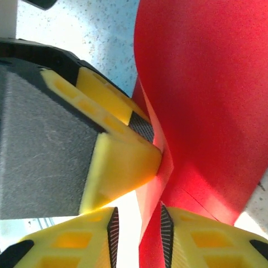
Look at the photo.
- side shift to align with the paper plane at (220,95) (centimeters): right 4
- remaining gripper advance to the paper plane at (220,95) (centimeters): 3
